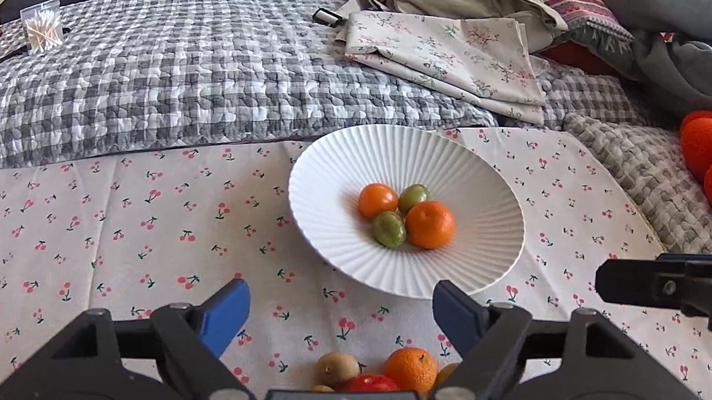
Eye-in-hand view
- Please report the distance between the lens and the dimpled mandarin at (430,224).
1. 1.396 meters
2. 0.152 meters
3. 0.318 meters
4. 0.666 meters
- 3. 0.318 meters
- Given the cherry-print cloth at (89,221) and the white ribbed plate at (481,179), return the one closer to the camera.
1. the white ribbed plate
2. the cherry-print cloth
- 2. the cherry-print cloth
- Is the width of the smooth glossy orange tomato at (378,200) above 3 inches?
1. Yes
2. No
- 2. No
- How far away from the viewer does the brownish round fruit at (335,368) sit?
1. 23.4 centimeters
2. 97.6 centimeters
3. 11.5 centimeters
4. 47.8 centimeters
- 1. 23.4 centimeters
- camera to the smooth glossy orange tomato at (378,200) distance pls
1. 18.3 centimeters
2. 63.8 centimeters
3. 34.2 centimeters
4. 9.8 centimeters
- 3. 34.2 centimeters
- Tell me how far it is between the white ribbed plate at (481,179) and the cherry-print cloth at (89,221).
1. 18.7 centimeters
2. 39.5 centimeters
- 2. 39.5 centimeters
